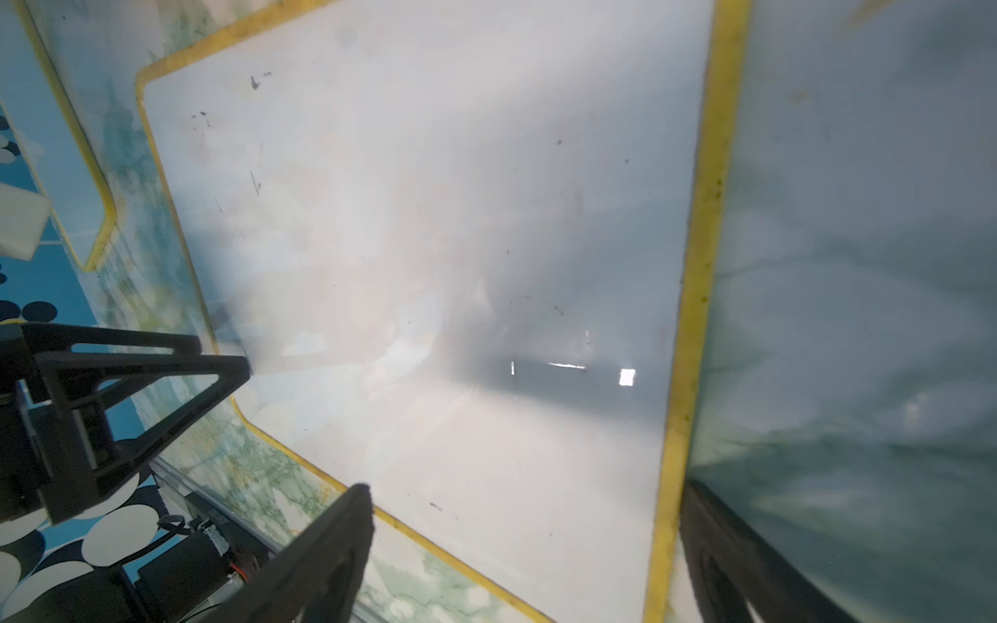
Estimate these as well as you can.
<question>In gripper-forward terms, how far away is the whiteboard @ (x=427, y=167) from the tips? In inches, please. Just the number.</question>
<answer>2.0</answer>
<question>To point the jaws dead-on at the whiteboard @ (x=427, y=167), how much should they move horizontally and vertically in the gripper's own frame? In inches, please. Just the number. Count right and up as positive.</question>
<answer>-1.1, +3.0</answer>
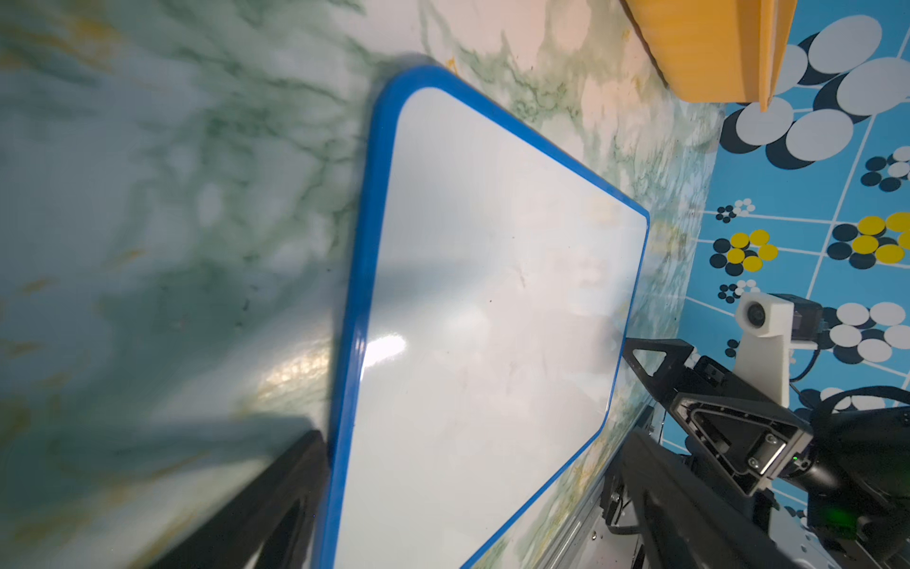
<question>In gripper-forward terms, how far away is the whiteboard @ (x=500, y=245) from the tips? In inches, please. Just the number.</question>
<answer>2.9</answer>
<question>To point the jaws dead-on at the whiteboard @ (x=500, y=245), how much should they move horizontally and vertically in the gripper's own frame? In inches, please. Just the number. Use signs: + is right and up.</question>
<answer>+0.6, +1.2</answer>
